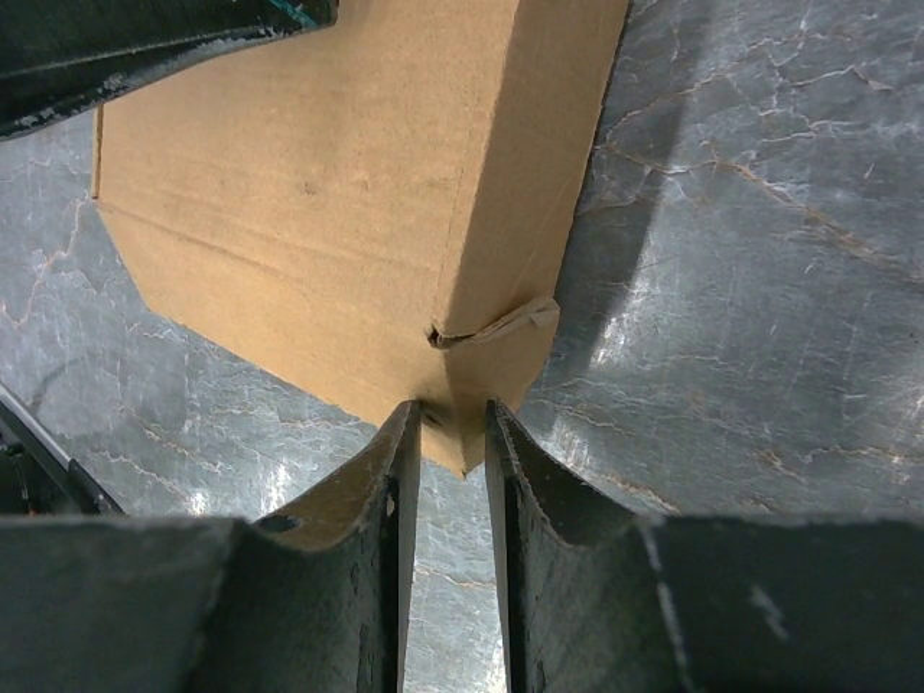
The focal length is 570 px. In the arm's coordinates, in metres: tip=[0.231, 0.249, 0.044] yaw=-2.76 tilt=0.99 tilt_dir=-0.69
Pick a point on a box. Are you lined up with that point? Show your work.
Box: pixel (341, 201)
Going straight down, the gripper lands at: (450, 416)
Error right in the image: about -0.017 m
Error up in the image: about 0.054 m
Image right, in the arm's axes = (cos(yaw), sin(yaw)) = (cos(-2.76), sin(-2.76)) = (-0.928, -0.372)
Image up, in the arm's axes = (-sin(yaw), cos(yaw)) = (0.372, -0.928)
Move = error right * image right + error up * image up = -0.017 * (-0.928, -0.372) + 0.054 * (0.372, -0.928) = (0.036, -0.044) m
New position = tip + move = (0.231, 0.249) + (0.036, -0.044) = (0.267, 0.205) m
Distance to move = sqrt(0.036^2 + (-0.044)^2) = 0.057 m
Lined up (within 0.02 m)? 0.057 >= 0.02, so no
